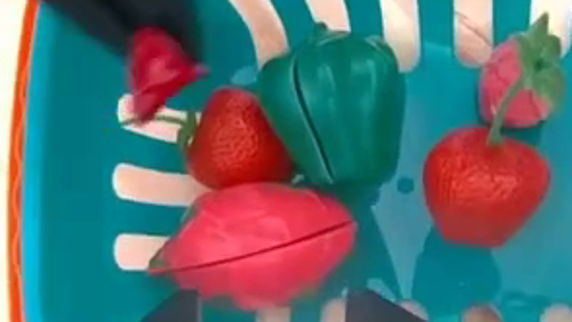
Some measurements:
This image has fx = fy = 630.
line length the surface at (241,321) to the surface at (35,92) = 11 cm.
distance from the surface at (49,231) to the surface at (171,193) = 7 cm.
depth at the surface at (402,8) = 25 cm.
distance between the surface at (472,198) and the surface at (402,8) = 8 cm.
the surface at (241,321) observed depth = 24 cm.
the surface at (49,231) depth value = 20 cm.
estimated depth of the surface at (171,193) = 26 cm.
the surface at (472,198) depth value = 21 cm.
